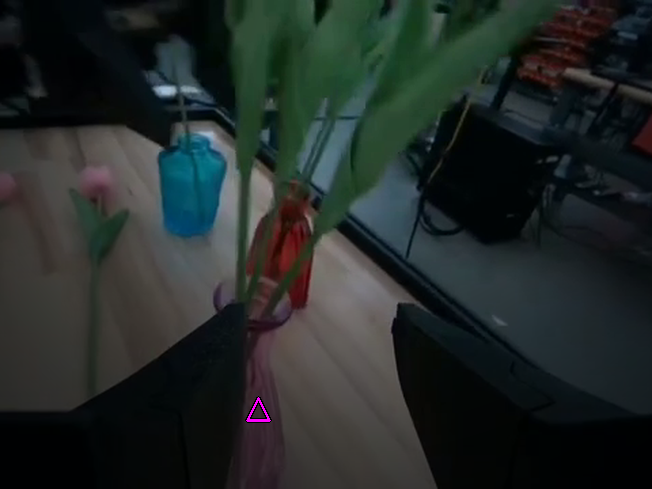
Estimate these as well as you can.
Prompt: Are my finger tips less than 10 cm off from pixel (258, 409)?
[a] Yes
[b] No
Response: b

